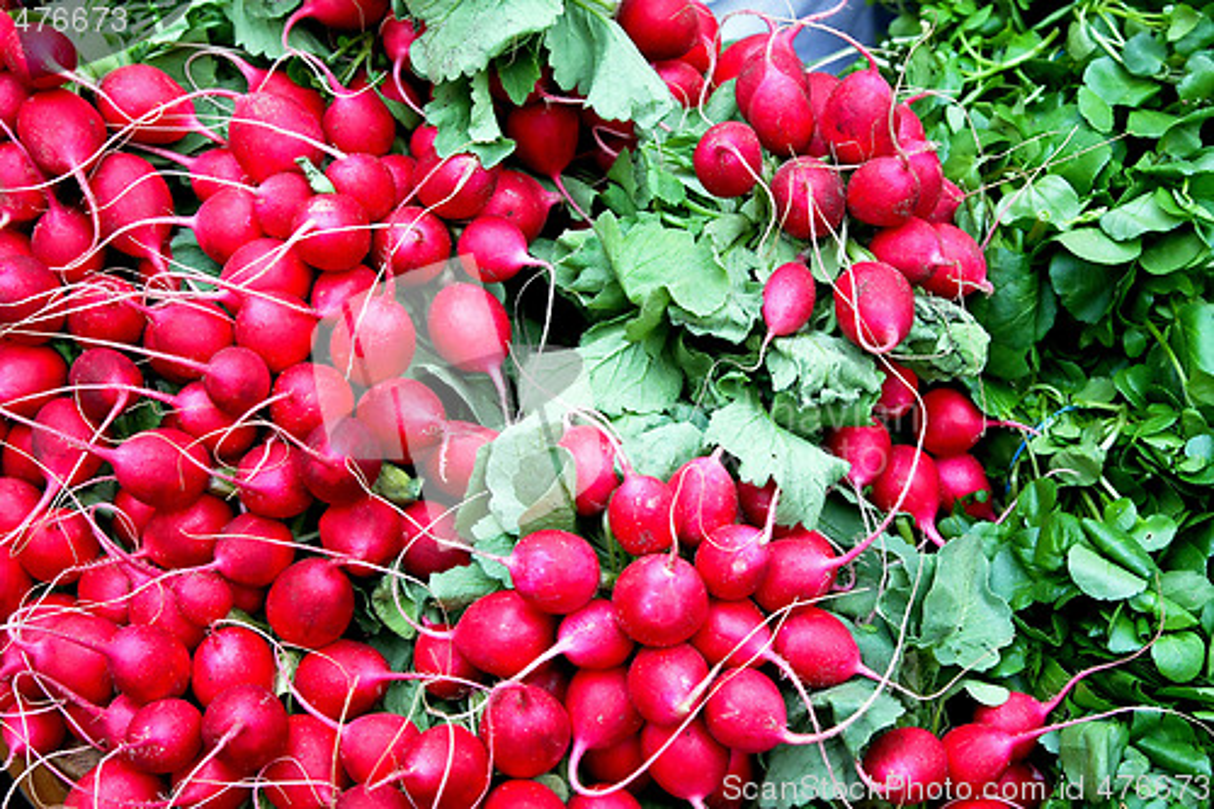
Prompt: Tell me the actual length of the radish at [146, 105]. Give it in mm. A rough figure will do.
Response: 42 mm.

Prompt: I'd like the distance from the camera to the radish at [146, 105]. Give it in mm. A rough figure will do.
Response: 390 mm.

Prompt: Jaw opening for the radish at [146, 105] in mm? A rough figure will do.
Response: 24 mm.

